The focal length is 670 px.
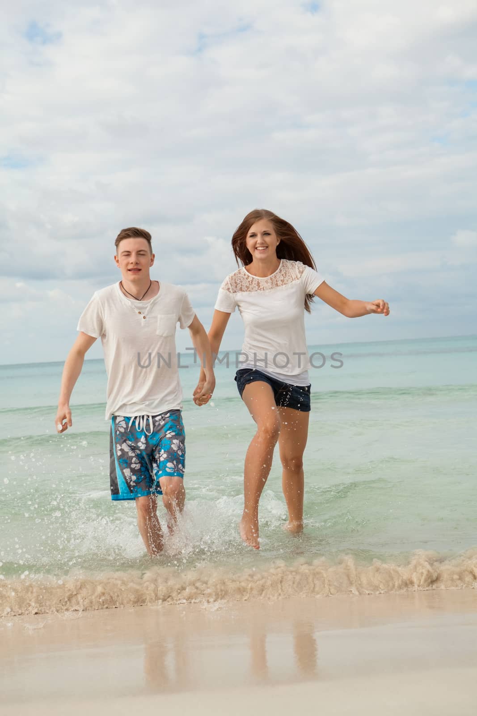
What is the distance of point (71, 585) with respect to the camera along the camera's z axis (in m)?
3.98

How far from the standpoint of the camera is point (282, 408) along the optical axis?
16.7 ft

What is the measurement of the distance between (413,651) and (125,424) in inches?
97.5

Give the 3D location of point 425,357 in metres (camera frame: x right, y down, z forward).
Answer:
(12.71, -0.02, 45.69)

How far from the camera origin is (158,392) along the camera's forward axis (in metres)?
4.52

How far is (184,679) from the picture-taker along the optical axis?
2502 millimetres

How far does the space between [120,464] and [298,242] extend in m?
2.20

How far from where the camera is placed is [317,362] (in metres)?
46.4

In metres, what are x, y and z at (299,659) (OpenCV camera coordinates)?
(0.24, 1.18, 2.63)

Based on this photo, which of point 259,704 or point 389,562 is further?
point 389,562

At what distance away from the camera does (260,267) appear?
5.13m

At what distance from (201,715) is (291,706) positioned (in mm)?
296

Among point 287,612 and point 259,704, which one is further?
point 287,612

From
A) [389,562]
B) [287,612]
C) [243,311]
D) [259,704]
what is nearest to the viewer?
[259,704]

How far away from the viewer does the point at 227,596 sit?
385 centimetres

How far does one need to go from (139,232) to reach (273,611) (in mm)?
2623

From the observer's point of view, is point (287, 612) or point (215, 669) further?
point (287, 612)

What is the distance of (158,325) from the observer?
454 cm

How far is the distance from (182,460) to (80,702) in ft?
7.09

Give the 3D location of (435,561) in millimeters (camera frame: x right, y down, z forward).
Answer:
(1230, 1271, 4199)

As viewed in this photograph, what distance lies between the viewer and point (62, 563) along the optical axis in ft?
15.5

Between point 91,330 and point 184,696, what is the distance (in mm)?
2664

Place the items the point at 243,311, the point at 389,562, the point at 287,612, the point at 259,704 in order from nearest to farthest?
the point at 259,704 < the point at 287,612 < the point at 389,562 < the point at 243,311
